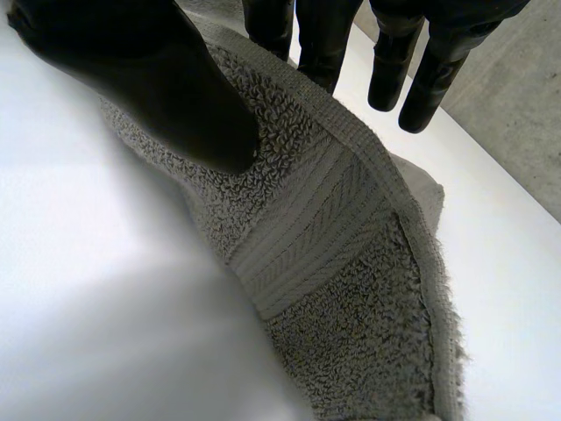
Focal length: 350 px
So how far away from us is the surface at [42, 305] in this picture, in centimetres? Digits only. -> 25
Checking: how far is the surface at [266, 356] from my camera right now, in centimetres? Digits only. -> 27
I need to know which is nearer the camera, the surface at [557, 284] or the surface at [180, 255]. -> surface at [180, 255]
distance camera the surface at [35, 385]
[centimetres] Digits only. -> 22
